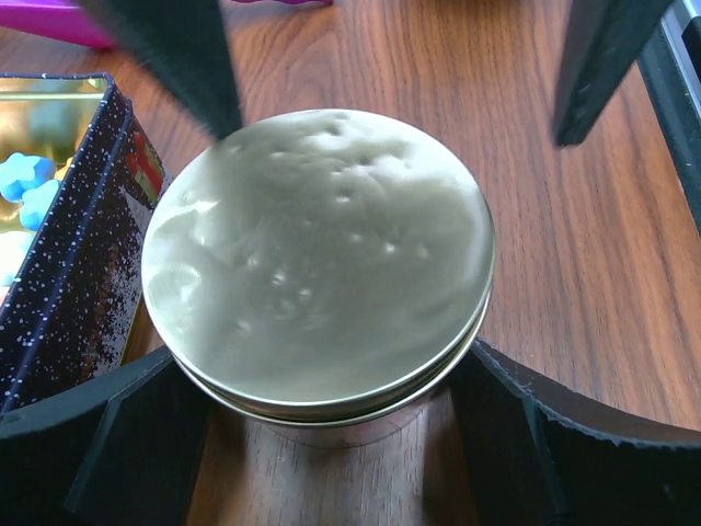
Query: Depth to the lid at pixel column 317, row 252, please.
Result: 9.5 cm
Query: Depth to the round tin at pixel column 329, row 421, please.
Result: 9.0 cm
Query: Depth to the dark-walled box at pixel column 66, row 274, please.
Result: 12.5 cm
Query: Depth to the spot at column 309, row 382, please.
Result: 8.1 cm
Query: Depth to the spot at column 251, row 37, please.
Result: 25.6 cm
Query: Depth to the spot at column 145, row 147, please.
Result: 17.2 cm
